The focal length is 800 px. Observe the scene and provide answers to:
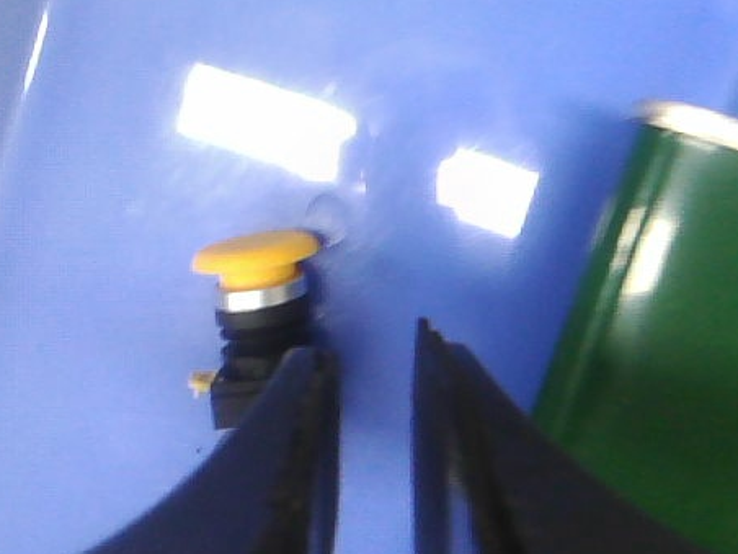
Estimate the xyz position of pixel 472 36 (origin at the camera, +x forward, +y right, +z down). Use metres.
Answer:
(0.245, 0.032, -0.075)

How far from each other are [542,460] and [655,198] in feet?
0.379

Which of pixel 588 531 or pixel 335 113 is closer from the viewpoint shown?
pixel 588 531

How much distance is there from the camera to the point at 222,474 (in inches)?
3.40

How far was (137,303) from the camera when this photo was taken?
0.268 m

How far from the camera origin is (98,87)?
10.02 inches

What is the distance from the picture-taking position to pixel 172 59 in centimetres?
25.2

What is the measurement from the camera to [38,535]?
285mm

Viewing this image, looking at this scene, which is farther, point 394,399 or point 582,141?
point 394,399

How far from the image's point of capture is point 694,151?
183mm

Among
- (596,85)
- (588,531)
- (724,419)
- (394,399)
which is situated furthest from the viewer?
(394,399)

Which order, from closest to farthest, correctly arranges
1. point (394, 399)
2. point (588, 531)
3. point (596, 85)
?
point (588, 531) → point (596, 85) → point (394, 399)

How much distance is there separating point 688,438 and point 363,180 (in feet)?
0.395

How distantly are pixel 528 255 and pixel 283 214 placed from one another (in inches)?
3.15

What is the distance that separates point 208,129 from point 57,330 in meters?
0.084

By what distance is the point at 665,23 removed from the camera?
0.240 meters

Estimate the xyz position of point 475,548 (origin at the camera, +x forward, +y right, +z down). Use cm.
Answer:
(8.4, 1.1, 2.7)

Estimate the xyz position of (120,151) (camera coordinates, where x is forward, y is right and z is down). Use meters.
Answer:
(0.258, -0.081, -0.041)

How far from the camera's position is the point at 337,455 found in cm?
13.6

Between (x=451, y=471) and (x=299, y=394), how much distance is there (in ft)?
0.072

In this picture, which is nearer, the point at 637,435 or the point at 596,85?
the point at 637,435

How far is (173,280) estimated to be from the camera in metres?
0.266

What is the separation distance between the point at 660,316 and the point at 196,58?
0.159 meters
